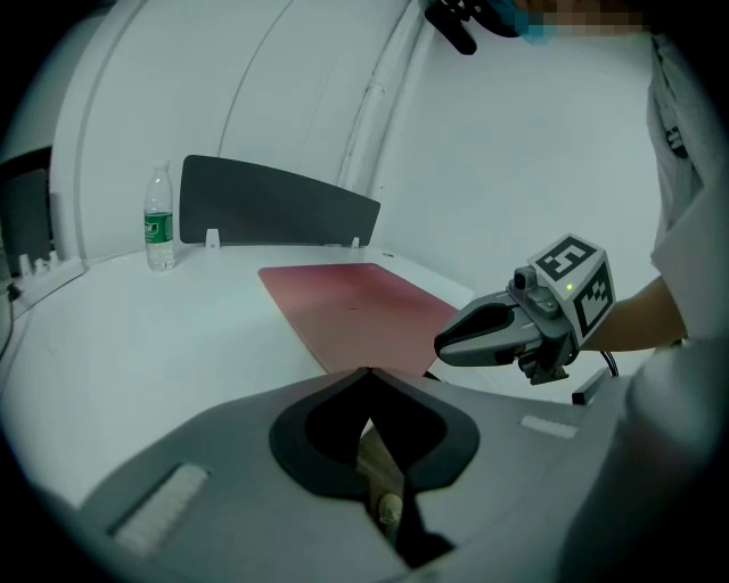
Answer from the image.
Operator: Not the pixel distance, the real one: how far is the surface at (207, 277) from the surface at (362, 248) (cm)? Digits only.
Robot: 72.3
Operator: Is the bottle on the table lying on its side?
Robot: No, it is standing upright.
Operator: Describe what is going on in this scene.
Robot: A gripper reaches over a white table, with a second gripper bearing black-and-white square markers held out from the right by a person's arm. A flat pinkish-red mat lies on the table, and a clear plastic bottle with a green label stands on the left. A dark grey panel stands along the back of the table in front of a white wall.
Operator: the depth at the dark panel @ (280, 200) (cm)? Digits only.
Robot: 48.9
